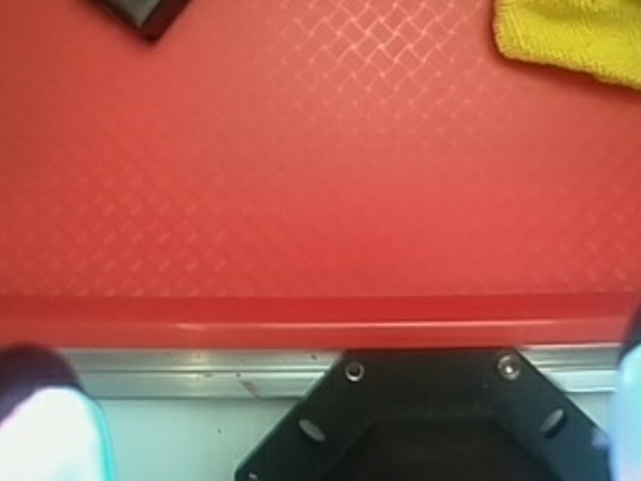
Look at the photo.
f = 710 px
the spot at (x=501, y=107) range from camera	28cm
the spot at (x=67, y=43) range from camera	29cm
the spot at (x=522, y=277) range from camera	29cm
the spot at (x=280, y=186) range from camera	29cm
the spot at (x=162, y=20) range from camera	28cm
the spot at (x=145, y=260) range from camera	29cm
